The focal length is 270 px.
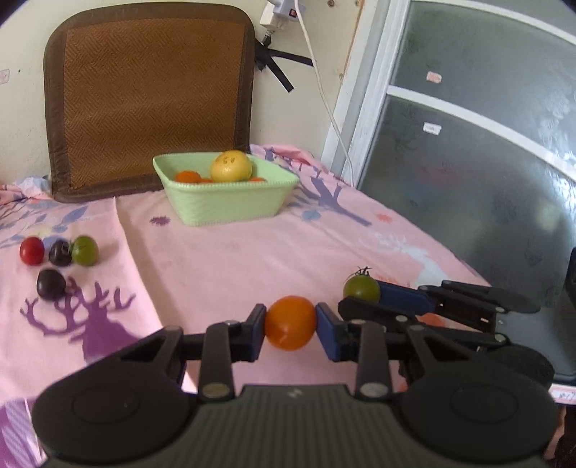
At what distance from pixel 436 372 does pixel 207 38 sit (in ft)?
1.70

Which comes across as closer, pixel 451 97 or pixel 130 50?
pixel 130 50

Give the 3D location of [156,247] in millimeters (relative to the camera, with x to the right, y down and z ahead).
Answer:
(-136, 0, 240)

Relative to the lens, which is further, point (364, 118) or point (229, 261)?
point (364, 118)

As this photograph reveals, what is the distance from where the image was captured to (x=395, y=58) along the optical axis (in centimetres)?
47.9

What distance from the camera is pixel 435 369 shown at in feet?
0.21

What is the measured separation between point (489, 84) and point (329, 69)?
0.38 m

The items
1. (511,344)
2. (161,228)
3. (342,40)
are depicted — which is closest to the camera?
(511,344)

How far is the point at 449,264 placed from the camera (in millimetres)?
358

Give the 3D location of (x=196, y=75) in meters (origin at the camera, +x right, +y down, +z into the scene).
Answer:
(-0.171, -0.298, 0.372)

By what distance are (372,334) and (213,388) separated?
0.193ft

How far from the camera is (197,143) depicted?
453 mm

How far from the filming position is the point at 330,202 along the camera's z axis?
44.7 cm

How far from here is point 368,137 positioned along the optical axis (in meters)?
0.59

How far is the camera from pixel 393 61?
479mm

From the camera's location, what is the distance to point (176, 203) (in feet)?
0.91

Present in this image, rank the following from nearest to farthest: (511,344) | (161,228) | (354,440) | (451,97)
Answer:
1. (354,440)
2. (511,344)
3. (161,228)
4. (451,97)

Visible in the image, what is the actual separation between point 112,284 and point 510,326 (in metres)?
0.29

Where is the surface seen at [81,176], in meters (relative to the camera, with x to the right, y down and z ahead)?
(-0.352, -0.117, 0.329)

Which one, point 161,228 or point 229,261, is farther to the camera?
point 161,228

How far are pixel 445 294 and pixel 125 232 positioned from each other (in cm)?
30.0

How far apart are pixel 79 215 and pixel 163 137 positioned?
214mm

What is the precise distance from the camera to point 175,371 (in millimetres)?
75
